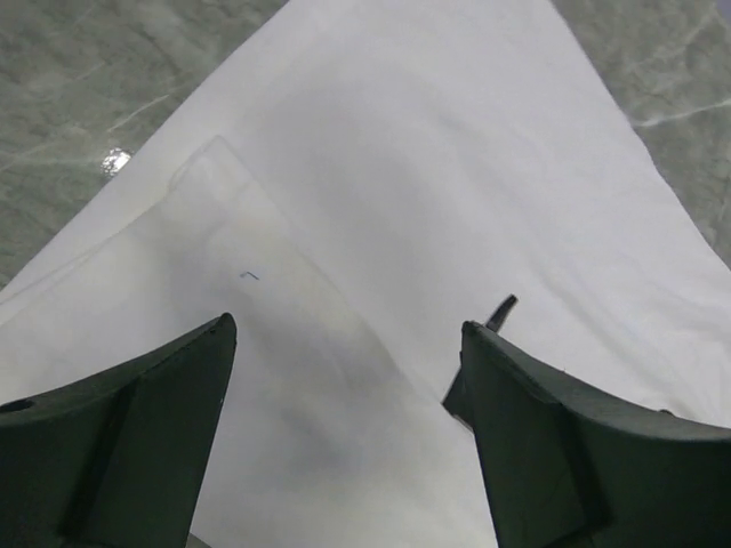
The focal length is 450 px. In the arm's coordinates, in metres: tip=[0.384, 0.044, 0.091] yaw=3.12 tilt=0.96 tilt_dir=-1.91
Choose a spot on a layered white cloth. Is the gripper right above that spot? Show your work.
Layered white cloth: at (390, 166)
Where the gripper would land: (287, 312)
Offset right in the picture ≈ 0.053 m
Offset up in the picture ≈ 0.077 m
Picture right, in the arm's axes = (cos(yaw), sin(yaw)) = (cos(3.12), sin(3.12)) = (-1.000, 0.022)
Picture up, in the arm's axes = (-sin(yaw), cos(yaw)) = (-0.022, -1.000)
Move = offset right * picture right + offset up * picture up = 0.053 * (-1.000, 0.022) + 0.077 * (-0.022, -1.000) = (-0.055, -0.076) m
Goal = tip + move = (0.384, 0.044) + (-0.055, -0.076) = (0.329, -0.032) m
Distance to move = sqrt((-0.055)^2 + (-0.076)^2) = 0.094 m
Lined up (within 0.02 m)? 0.094 >= 0.02, so no
